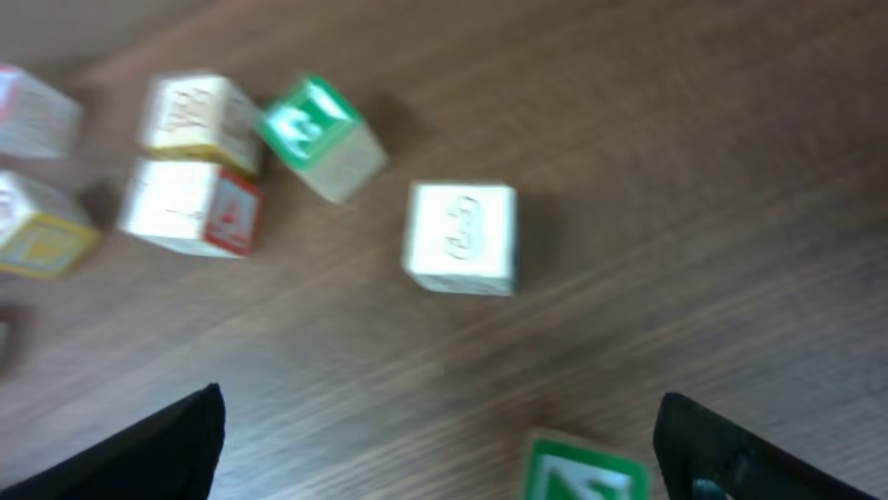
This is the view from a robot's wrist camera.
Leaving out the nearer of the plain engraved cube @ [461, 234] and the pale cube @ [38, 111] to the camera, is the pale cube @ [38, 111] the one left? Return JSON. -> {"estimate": "yes"}
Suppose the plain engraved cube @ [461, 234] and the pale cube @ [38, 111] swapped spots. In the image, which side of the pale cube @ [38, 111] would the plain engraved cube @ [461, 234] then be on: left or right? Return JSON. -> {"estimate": "left"}
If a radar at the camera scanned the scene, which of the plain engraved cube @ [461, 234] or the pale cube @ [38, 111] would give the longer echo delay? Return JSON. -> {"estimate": "the pale cube"}
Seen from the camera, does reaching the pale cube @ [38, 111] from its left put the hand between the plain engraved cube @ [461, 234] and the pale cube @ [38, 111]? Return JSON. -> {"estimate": "no"}
